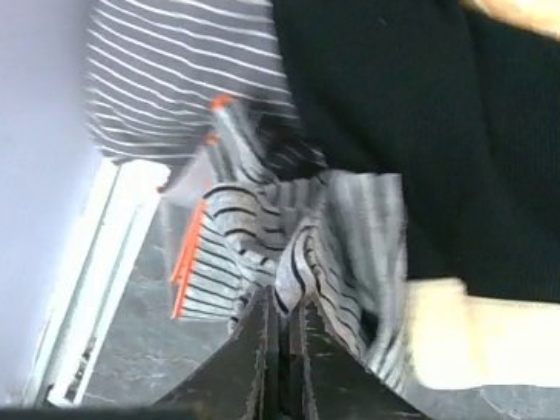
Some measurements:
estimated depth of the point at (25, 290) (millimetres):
404
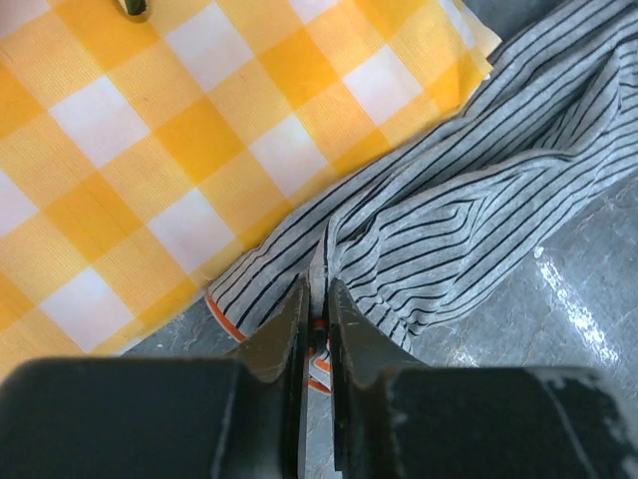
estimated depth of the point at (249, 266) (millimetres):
154
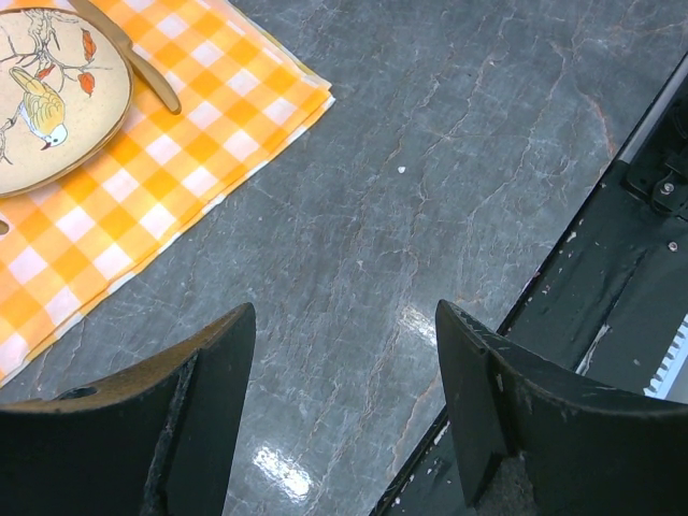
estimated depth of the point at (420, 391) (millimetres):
332
